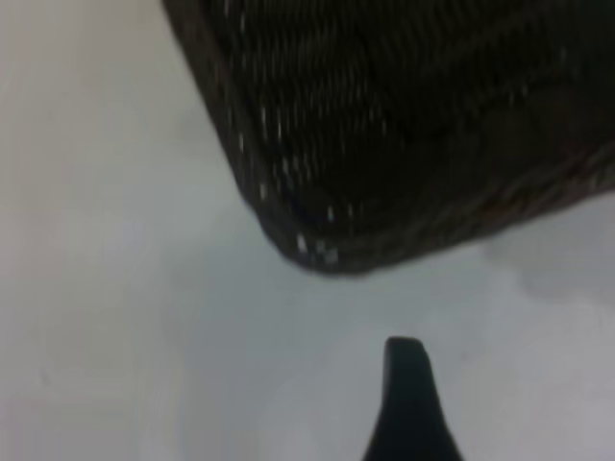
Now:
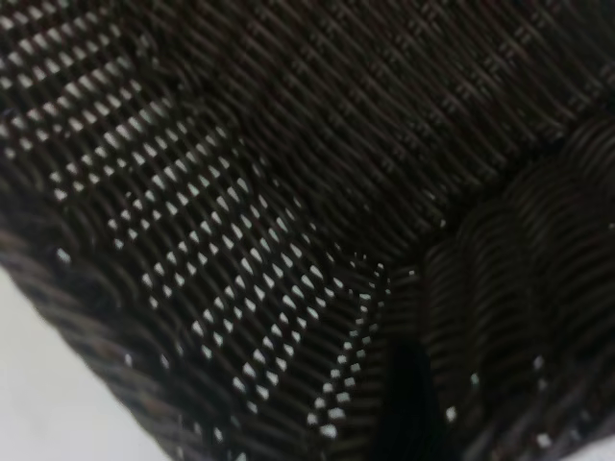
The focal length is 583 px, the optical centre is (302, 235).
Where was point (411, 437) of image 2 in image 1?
on the gripper
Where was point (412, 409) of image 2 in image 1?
on the gripper
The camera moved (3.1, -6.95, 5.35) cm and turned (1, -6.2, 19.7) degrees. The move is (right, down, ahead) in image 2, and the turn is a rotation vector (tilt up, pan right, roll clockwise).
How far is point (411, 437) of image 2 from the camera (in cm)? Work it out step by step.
In image 1: it moves with the camera, so can't triangulate
Depth: about 8.9 cm
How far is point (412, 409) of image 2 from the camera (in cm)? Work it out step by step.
In image 1: it moves with the camera, so can't triangulate
Depth: about 9.7 cm
